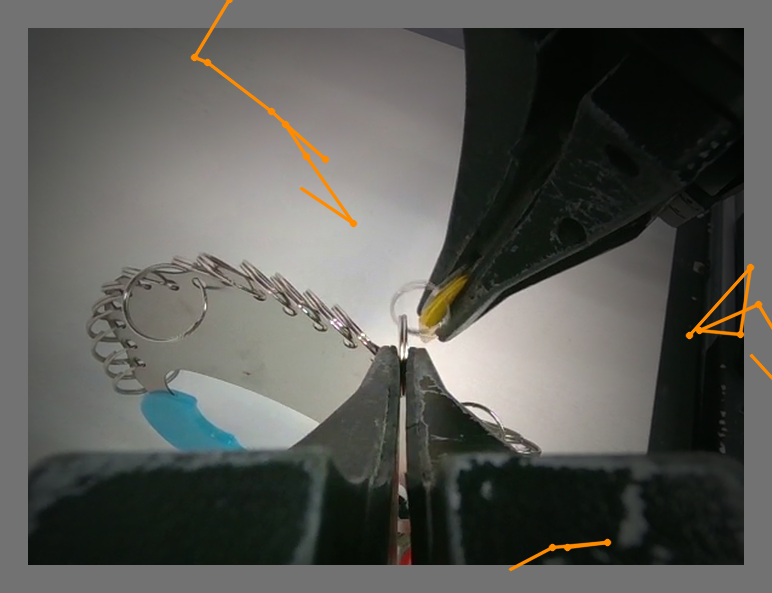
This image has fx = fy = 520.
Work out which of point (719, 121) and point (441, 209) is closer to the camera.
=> point (719, 121)
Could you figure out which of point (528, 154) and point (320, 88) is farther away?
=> point (320, 88)
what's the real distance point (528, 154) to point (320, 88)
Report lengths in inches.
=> 17.7
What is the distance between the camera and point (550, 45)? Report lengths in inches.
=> 3.5
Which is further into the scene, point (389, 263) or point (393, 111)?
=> point (393, 111)
